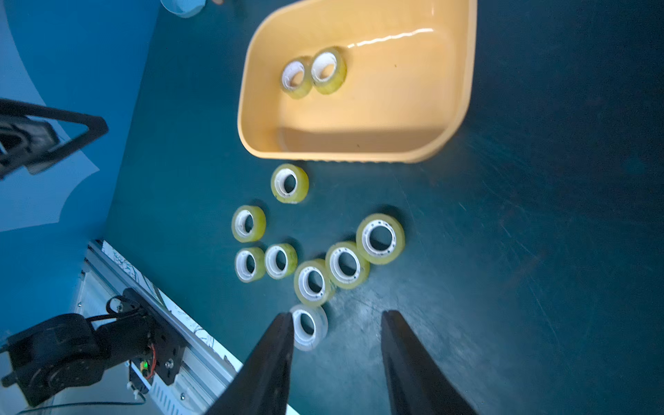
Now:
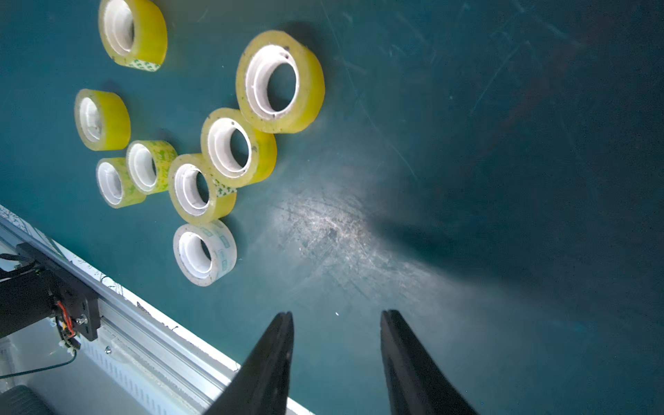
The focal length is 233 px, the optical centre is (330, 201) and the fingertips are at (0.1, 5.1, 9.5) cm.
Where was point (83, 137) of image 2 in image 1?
[234, 232]
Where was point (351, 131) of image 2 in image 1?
[418, 269]
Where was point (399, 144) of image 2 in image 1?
[447, 282]
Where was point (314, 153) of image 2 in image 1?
[394, 277]
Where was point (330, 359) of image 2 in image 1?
out of view
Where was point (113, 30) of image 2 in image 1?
[278, 181]
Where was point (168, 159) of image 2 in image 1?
[293, 258]
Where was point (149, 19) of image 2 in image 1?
[303, 182]
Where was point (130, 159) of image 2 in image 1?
[268, 254]
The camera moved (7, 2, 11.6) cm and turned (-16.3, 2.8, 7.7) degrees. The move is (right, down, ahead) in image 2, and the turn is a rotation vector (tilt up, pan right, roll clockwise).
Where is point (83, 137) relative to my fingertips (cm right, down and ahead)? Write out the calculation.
In image 1: (234, 232)
Lens distortion: small
With the camera's turn undone = (234, 232) rotated by (16.3, -2.8, -7.7) degrees = (222, 179)
Disparity in x = 222 - 83 = 139 px
Pixels from centre = 222 - 330 = -108 px
Depth = (focal length × move right - pixels from centre × move ahead) / disparity = (233 × 7 - (-108) × 11.6) / 139 = (1631 - (-1252.8)) / 139 = 2883.8 / 139 = 20.7 cm
Right of the camera ≈ -22.0 cm
Down from the camera ≈ -5.3 cm
From the fingertips = (right, down, depth) - fingertips = (-22.0, -5.3, 20.7) - (0.1, 5.1, 9.5) = (-22.1, -10.4, 11.2) cm
Between the fingers? no
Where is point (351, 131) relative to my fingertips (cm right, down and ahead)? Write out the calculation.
In image 1: (418, 269)
Lens distortion: small, but non-square pixels can throw off triangulation
Depth by eye ≈ 13.1 cm
Right of the camera ≈ 1.2 cm
Down from the camera ≈ -3.7 cm
From the fingertips = (right, down, depth) - fingertips = (1.2, -3.7, 13.1) - (0.1, 5.1, 9.5) = (1.1, -8.8, 3.6) cm
Between the fingers? no
